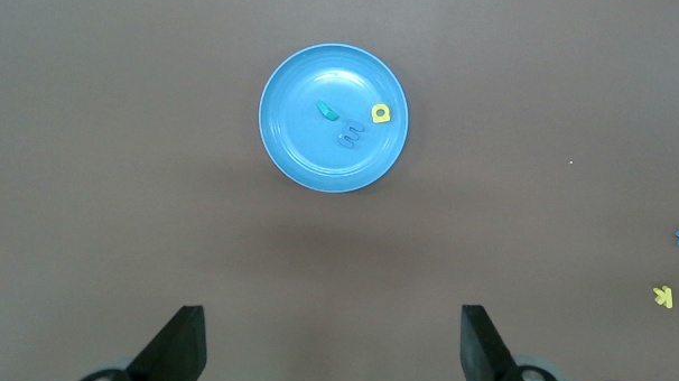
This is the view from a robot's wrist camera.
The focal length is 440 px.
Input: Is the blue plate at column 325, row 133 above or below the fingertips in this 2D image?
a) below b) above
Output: b
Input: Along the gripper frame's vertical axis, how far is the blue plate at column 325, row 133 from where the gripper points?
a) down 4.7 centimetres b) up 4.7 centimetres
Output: b
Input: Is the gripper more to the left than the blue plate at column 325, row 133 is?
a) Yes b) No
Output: b
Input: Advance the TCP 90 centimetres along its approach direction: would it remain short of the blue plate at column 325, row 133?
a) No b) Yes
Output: a
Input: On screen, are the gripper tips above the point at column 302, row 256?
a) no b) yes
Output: a
